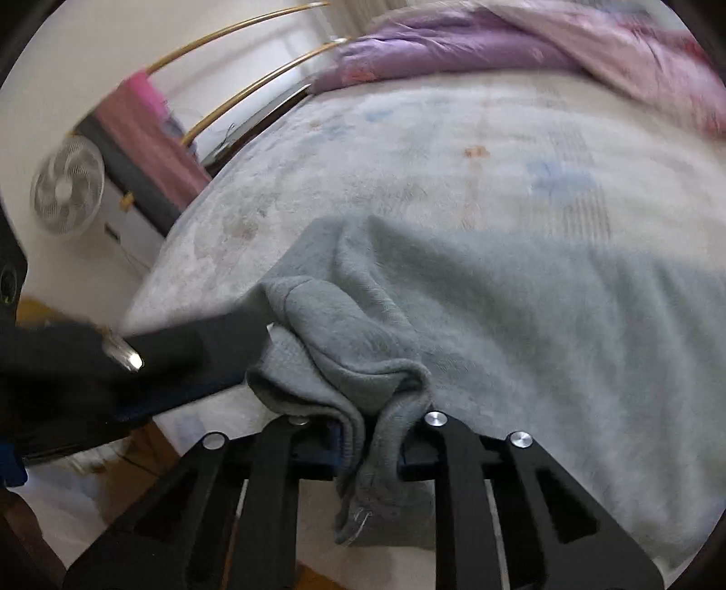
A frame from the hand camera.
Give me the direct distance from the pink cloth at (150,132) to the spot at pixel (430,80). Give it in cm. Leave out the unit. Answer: 112.8
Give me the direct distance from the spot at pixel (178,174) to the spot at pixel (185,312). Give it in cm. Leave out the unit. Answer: 96.0
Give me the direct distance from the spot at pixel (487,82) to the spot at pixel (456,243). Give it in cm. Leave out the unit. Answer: 55.6
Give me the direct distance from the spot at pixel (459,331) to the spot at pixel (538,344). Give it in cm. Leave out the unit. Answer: 6.5
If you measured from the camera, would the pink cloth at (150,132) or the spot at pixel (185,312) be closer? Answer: spot at pixel (185,312)
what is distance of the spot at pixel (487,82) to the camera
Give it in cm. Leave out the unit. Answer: 46.8
